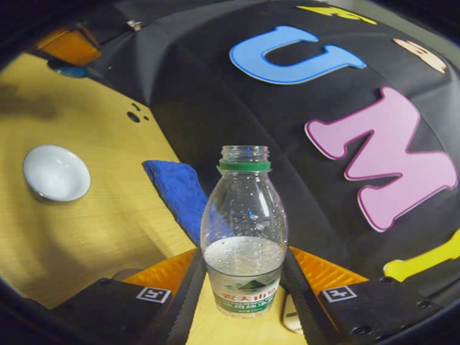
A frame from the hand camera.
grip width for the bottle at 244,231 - 0.06 metres
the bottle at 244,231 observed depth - 0.12 metres
